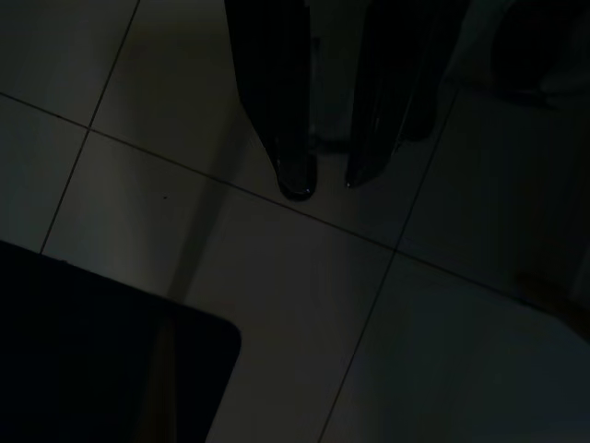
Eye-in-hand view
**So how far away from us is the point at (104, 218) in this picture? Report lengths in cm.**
about 64.9 cm

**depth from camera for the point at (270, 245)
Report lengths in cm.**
about 65.8 cm

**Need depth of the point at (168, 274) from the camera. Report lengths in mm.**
about 654 mm

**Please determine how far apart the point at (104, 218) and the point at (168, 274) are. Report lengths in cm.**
about 15.1 cm

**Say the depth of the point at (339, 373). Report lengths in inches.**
about 26.7 in

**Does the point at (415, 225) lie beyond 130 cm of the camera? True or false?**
false

